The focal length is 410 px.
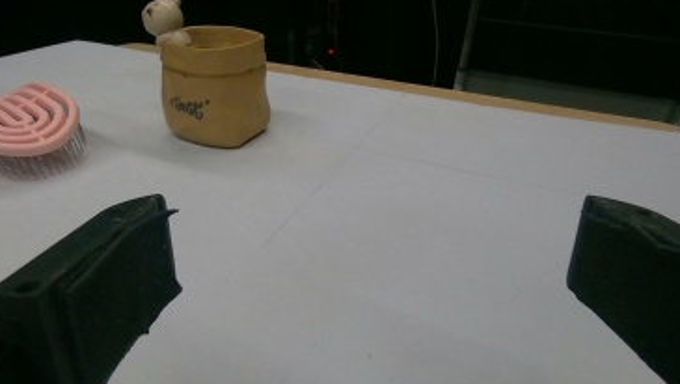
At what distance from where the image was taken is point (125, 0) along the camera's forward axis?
1.390m

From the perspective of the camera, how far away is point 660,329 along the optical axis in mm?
71

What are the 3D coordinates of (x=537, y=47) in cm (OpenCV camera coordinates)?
(75.5, -55.2, 155.5)

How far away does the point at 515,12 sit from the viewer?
1529 millimetres

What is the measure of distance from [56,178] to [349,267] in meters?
0.213

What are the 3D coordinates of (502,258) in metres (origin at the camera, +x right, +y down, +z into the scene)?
(0.087, 0.035, 0.216)

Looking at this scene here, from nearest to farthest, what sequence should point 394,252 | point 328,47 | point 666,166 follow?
1. point 394,252
2. point 666,166
3. point 328,47

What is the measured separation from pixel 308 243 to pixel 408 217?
6.5 cm

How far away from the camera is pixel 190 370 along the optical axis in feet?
0.510

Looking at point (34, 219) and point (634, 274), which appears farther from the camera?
point (34, 219)

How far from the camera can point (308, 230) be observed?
23.2 cm

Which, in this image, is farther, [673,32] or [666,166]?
[673,32]

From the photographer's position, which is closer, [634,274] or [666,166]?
[634,274]

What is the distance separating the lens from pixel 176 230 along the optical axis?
22.9 cm

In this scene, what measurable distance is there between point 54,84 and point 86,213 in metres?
0.280

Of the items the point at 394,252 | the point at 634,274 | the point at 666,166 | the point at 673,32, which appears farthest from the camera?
the point at 673,32

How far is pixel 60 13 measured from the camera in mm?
1235

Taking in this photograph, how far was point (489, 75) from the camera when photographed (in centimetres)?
165.4

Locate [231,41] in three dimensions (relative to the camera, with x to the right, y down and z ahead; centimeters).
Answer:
(-8.8, -12.3, 33.1)

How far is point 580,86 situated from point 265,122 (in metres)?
1.593

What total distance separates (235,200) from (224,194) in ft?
0.035

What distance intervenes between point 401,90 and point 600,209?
42.3cm

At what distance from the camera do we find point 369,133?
0.350 meters
